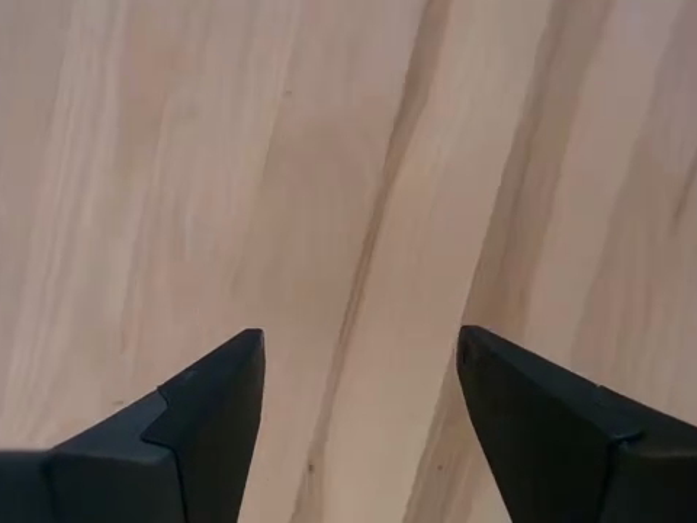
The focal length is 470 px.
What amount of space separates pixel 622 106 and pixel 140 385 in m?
0.228

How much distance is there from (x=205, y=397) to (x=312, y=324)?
12.9 cm

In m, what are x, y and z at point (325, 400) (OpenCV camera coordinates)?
(-0.010, 0.059, 0.199)

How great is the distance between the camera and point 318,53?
186 millimetres

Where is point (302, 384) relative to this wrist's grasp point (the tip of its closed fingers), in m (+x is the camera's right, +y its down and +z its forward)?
(-0.023, 0.032, 0.089)

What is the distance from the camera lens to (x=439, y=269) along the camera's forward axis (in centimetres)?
19.5

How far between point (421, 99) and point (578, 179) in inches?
2.75

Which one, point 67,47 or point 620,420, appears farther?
point 67,47

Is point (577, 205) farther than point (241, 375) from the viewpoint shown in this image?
Yes

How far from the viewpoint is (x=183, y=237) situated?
193 mm

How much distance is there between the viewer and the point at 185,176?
7.49 inches

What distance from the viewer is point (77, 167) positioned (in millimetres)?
190

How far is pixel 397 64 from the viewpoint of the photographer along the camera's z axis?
0.613ft

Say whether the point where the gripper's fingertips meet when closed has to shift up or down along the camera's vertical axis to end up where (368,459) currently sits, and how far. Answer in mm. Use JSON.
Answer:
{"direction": "down", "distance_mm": 65}

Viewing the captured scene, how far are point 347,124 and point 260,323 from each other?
89 millimetres

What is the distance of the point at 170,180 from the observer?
0.190 m

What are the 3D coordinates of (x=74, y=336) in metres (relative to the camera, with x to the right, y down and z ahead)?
(-0.119, 0.033, 0.196)

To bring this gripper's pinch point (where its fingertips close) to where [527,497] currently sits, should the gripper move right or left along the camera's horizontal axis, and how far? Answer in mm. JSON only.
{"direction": "right", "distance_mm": 27}

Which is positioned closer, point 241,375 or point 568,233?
point 241,375

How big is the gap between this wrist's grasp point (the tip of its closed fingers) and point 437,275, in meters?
0.092

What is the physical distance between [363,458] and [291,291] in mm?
79

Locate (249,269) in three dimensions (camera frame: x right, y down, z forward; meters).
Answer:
(-0.042, 0.003, 0.194)

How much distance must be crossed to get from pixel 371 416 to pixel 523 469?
12.6cm

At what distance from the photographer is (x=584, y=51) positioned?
0.614 ft

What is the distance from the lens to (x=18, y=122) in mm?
188
